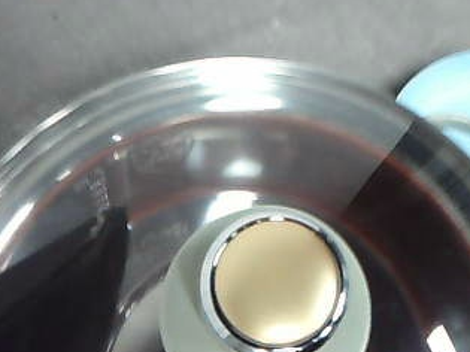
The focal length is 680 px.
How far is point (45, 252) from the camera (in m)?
0.107
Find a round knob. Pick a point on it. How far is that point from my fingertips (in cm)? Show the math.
Where the fingertips would meet: pixel (310, 225), depth ≈ 13.3 cm
Round knob: pixel (273, 287), depth ≈ 20.6 cm
Forward = object depth − fingertip depth = 20.6 − 13.3 = 7.3 cm
Right of the fingertips ≈ -1.1 cm
Down from the fingertips ≈ 3.3 cm
Total distance = √(forward² + right² + down²) = √(7.3² + (-1.1)² + 3.3²) = 8.1 cm
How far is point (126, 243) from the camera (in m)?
0.127
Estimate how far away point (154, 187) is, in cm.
31.3
